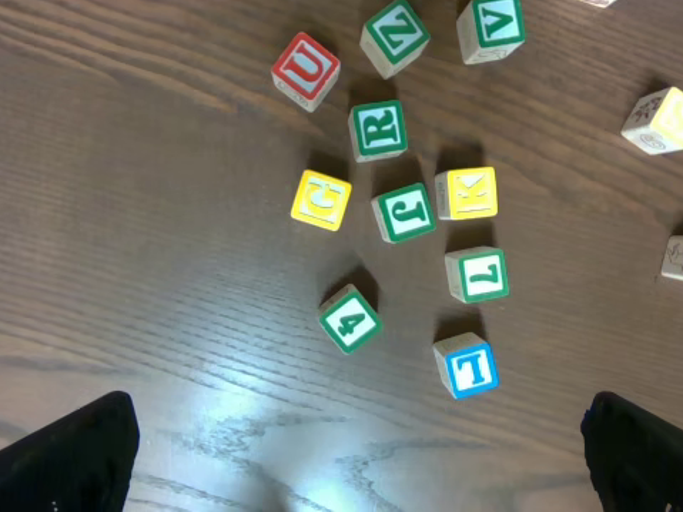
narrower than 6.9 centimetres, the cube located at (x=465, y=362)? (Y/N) Y
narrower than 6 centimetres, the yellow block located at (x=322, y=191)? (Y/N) Y
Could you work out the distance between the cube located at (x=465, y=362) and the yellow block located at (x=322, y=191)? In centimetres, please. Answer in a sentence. In the real scene, the cube located at (x=465, y=362) and the yellow block located at (x=322, y=191) are separated by 13.9 centimetres, point to point.
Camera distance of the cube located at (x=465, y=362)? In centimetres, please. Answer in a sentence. The cube located at (x=465, y=362) lies at roughly 29.2 centimetres from the camera.
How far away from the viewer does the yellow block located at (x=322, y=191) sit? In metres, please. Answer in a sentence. From the lens, the yellow block located at (x=322, y=191) is about 0.276 metres away.
